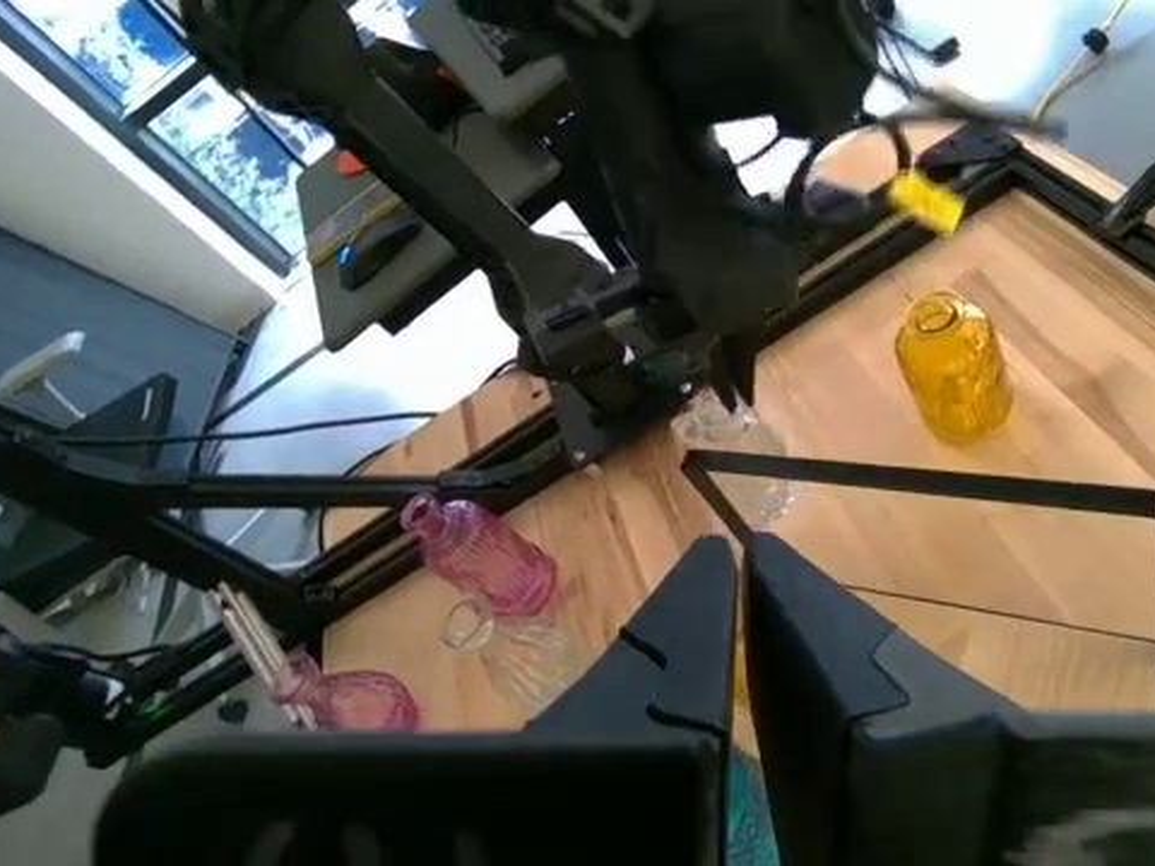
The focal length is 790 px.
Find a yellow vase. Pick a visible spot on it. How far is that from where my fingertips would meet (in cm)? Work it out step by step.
Where the fingertips would meet: at (736, 569), depth ≈ 10.9 cm
Yellow vase: at (951, 366), depth ≈ 46.7 cm
Ahead = object depth − fingertip depth = 46.7 − 10.9 = 35.8 cm
Right of the fingertips ≈ 16.3 cm
Down from the fingertips ≈ -5.9 cm
Straight-line distance = √(ahead² + right² + down²) = √(35.8² + 16.3² + (-5.9)²) = 39.8 cm
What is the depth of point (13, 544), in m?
1.73
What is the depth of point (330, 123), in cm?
48.0
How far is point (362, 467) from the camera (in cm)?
85.6
